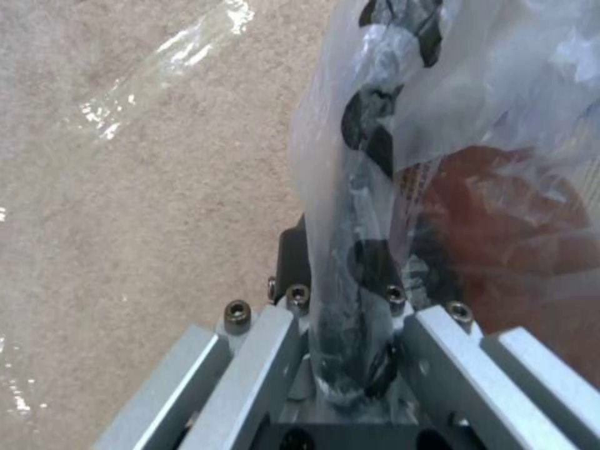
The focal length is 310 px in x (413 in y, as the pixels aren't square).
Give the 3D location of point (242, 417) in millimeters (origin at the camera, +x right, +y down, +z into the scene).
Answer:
(-12, 31, 64)

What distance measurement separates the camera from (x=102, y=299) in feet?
1.000

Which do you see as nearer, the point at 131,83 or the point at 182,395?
the point at 182,395

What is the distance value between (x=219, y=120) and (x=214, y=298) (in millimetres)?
148

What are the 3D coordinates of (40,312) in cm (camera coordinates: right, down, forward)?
(-25.9, 6.7, 29.7)

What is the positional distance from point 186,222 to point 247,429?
0.930 ft

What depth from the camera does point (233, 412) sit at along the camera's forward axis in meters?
0.065

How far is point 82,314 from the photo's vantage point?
0.988ft

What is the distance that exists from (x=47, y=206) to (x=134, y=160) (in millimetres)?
93

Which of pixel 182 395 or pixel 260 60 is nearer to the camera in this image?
pixel 182 395

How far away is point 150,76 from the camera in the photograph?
0.343 meters

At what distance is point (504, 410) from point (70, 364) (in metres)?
0.362

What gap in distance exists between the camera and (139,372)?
299mm

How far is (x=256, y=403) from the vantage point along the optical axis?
2.67 inches

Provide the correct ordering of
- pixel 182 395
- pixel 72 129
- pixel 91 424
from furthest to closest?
1. pixel 72 129
2. pixel 91 424
3. pixel 182 395

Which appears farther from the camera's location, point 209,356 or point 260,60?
point 260,60

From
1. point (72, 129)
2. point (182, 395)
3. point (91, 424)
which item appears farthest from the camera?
point (72, 129)

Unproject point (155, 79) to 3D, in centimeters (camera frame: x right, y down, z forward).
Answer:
(-16.5, -12.2, 34.3)

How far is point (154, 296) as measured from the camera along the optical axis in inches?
12.23

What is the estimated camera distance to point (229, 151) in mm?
339

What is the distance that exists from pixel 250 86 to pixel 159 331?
224 mm

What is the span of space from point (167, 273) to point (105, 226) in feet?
0.244

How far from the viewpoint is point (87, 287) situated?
30.5 centimetres
